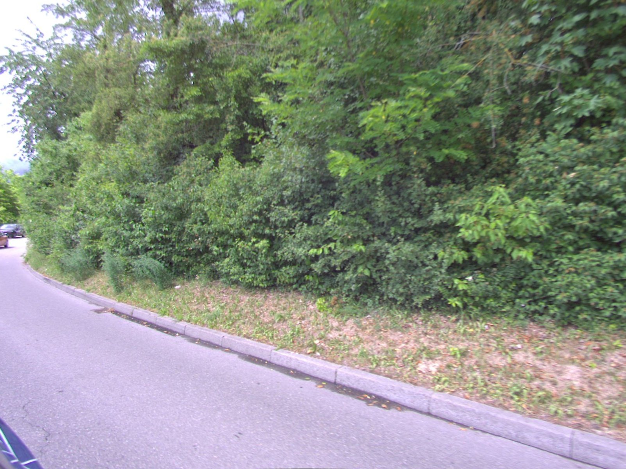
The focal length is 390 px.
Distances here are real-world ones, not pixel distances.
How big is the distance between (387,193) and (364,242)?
72cm

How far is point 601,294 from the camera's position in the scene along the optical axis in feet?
11.5

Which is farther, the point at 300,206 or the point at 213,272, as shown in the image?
the point at 213,272

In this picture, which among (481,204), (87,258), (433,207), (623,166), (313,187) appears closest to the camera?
(623,166)

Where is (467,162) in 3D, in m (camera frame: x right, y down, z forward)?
(1.82, -0.83, 4.63)

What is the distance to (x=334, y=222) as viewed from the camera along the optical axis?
512 cm

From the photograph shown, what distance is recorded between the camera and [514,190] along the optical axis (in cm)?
405

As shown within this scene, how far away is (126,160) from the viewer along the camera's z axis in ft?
28.4

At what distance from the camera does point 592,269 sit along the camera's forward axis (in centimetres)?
360

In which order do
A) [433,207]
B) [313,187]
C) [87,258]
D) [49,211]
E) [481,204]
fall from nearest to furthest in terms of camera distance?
1. [481,204]
2. [433,207]
3. [313,187]
4. [87,258]
5. [49,211]

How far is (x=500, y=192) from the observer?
4176 mm

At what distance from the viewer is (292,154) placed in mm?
5544

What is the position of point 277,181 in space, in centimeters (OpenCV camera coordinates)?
(-54, -79, 592)

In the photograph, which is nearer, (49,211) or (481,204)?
(481,204)

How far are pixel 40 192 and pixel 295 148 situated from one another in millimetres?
13917

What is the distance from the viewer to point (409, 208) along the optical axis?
179 inches

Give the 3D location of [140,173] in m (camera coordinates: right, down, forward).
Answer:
(-4.06, -1.40, 9.13)

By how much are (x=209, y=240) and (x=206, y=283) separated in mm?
1024

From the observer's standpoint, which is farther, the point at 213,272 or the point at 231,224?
the point at 213,272

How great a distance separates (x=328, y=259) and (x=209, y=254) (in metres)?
3.08

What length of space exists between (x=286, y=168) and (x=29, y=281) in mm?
12717

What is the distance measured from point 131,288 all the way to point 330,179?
19.0 ft

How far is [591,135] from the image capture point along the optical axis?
3959 millimetres
